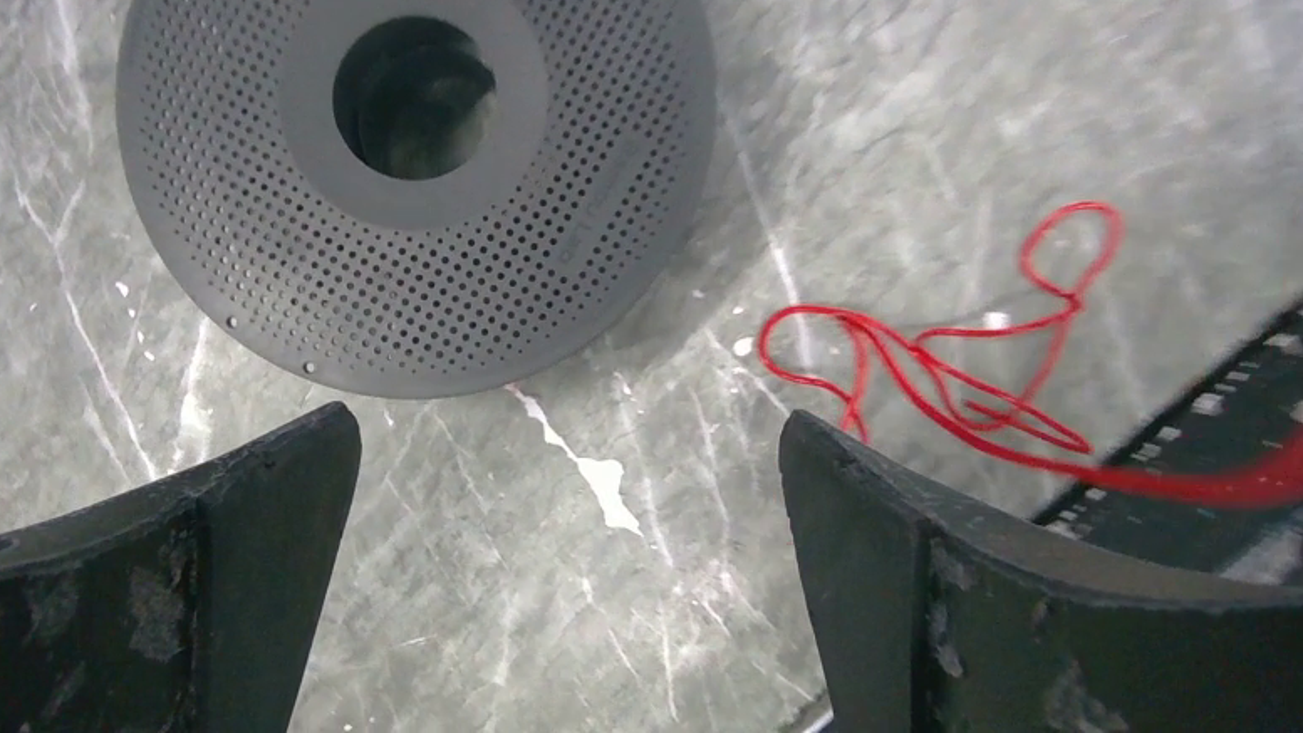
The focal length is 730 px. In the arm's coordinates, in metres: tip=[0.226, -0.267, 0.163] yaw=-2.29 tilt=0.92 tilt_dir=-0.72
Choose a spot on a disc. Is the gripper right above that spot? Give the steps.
Disc: pixel (418, 103)
Where the gripper would land: (582, 388)
Gap right in the image ≈ -0.070 m
Gap up in the image ≈ 0.118 m
Image right, in the arm's axes = (cos(yaw), sin(yaw)) = (cos(-2.29), sin(-2.29)) = (-0.659, -0.752)
Image up, in the arm's axes = (-sin(yaw), cos(yaw)) = (0.752, -0.659)
Move = gap right · image right + gap up · image up = -0.070 · (-0.659, -0.752) + 0.118 · (0.752, -0.659) = (0.135, -0.025) m
Target = tip + move = (0.226, -0.267) + (0.135, -0.025) = (0.361, -0.292) m
Distance to move = √(0.135² + (-0.025)²) = 0.137 m
Lined up (within 0.02 m)? 0.137 ≥ 0.02, so no
